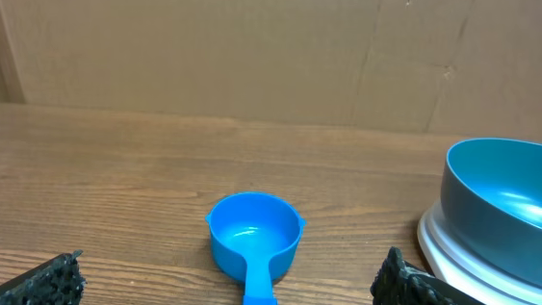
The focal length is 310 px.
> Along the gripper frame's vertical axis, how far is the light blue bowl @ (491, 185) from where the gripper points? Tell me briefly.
You'd move 10.1 cm down.
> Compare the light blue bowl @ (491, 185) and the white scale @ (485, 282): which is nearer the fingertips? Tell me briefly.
The white scale is the nearer one.
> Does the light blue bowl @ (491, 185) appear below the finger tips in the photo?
No.
